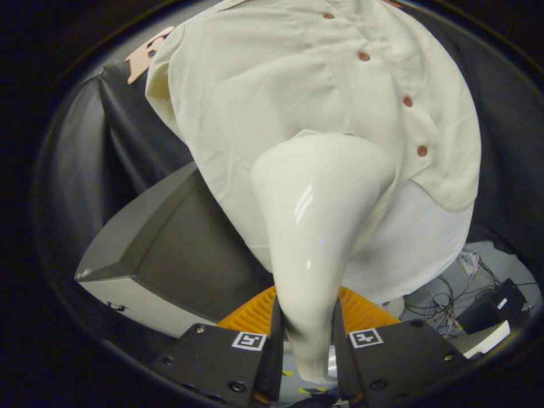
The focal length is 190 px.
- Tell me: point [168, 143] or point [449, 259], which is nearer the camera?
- point [449, 259]
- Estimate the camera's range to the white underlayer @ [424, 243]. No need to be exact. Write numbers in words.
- twenty centimetres
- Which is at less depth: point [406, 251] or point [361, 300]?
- point [361, 300]
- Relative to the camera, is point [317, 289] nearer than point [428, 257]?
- yes
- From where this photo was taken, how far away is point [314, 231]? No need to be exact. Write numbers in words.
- ten centimetres
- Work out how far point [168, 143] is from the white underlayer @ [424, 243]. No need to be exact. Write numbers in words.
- sixty-six centimetres
